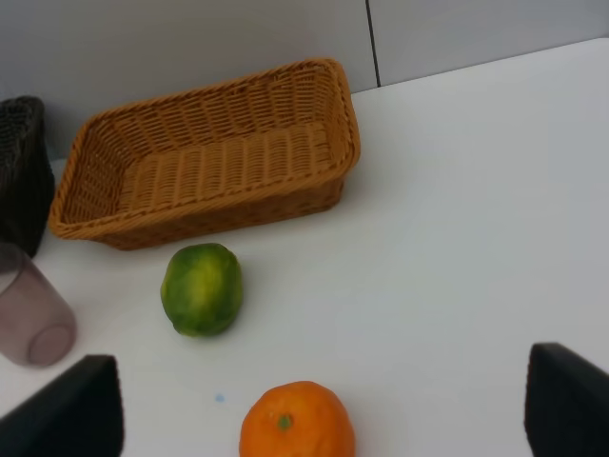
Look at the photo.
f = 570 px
(1) In the wrist camera image, what side-to-side and up-down translation aligns the tool tip with the tangerine? Reply in plain English.
Solution: You'd go 8mm left and 139mm down.
(2) Which way is the cup, left or right of the gripper jaws? Reply in plain English.
Solution: That's left.
(3) How far in front of the tool tip does the green fruit sit along the gripper's axis, ignoring sideways offset? Reply in plain English.
Solution: Around 258mm forward.
(4) I need the approach-axis distance from the fingertips to the tangerine. Reply in plain English.
Solution: 148mm from the fingertips.
